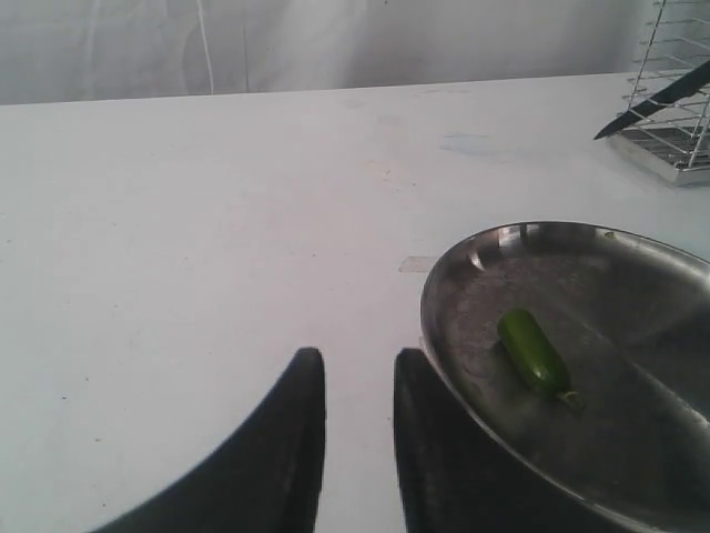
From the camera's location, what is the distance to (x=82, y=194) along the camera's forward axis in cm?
47.8

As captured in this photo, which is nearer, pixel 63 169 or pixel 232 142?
pixel 63 169

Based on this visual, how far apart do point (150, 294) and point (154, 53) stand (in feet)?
1.519

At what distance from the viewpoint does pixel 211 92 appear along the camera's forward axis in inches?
29.73

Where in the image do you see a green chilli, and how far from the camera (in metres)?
(533, 353), 0.315 metres

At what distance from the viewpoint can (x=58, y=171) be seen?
0.512 meters

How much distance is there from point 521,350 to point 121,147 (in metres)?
0.446

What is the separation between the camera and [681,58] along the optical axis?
879 millimetres

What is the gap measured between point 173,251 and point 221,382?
0.140 meters

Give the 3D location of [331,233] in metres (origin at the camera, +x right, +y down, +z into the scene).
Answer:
(-0.019, -0.007, 0.441)

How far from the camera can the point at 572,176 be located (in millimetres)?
558

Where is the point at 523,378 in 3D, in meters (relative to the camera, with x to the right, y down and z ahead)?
(0.099, 0.079, 0.321)

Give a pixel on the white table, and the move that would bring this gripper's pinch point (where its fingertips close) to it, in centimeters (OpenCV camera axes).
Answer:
[201,222], offset (-12.7, -4.8, 32.9)

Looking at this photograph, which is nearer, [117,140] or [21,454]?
[21,454]

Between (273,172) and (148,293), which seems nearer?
(148,293)

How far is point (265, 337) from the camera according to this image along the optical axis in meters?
0.340

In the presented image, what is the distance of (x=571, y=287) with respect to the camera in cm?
40.0

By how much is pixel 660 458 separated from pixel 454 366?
11.2 centimetres

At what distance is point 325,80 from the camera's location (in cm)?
76.9
